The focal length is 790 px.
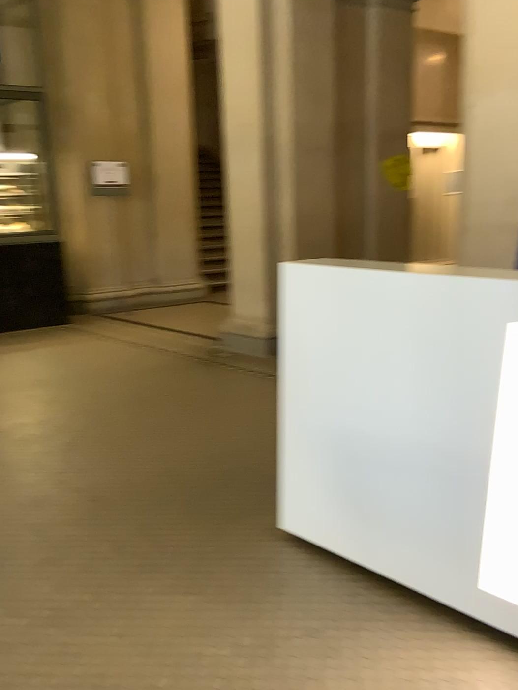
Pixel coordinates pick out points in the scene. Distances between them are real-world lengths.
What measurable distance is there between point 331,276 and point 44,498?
193 cm

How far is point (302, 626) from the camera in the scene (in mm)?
2575

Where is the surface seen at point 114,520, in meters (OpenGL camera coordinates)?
(-0.65, -0.79, -3.51)

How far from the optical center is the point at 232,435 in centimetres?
469

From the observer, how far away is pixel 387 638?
8.16 ft

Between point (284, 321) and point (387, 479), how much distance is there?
28.1 inches

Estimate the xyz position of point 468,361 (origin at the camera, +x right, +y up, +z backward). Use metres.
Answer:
(0.64, -0.05, -2.37)

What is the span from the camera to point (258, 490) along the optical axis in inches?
150

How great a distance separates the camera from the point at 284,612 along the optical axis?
2.67 metres

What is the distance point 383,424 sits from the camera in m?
2.70

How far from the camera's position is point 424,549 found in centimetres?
267

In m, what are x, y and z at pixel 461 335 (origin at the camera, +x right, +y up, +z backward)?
(0.61, 0.03, -2.37)

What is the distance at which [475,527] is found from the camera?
8.08 ft

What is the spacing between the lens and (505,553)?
7.91 ft
